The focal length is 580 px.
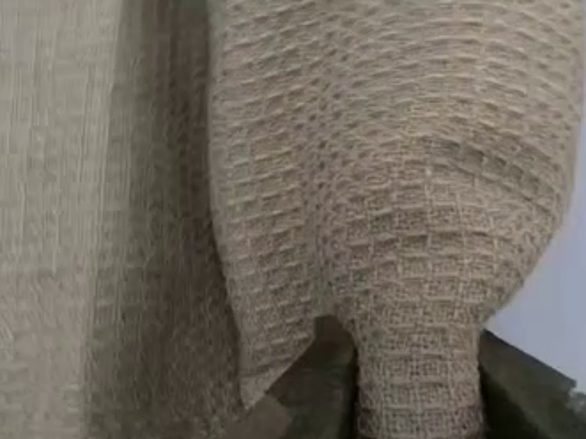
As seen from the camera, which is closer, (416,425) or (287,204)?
(416,425)

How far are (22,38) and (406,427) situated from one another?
106 millimetres

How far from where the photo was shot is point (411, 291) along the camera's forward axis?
8.3 centimetres

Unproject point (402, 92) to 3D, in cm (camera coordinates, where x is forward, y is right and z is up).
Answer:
(8.9, 1.7, 2.0)

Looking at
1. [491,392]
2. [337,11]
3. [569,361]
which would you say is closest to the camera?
[491,392]

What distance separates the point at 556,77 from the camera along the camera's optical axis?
90mm

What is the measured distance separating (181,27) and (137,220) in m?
0.046

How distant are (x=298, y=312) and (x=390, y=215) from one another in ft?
0.079

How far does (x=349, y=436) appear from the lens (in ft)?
0.250

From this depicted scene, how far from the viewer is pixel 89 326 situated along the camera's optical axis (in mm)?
108

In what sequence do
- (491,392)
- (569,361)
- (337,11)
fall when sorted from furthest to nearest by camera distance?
(569,361) → (337,11) → (491,392)

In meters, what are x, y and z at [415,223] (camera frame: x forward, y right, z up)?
(0.085, 0.018, -0.001)

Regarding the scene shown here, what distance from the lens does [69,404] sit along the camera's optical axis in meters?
0.103

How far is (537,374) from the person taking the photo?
0.075 meters

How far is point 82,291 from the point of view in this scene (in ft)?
0.357

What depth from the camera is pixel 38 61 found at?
121mm

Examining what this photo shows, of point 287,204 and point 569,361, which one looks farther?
point 569,361

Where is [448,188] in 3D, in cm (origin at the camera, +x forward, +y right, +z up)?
(8.5, 2.4, 0.5)

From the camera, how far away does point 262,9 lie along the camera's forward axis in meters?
0.102

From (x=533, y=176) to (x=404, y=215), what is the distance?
0.074 feet

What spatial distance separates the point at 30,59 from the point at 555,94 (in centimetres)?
10.0

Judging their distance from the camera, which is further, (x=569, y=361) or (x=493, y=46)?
(x=569, y=361)

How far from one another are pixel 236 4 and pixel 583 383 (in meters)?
0.125
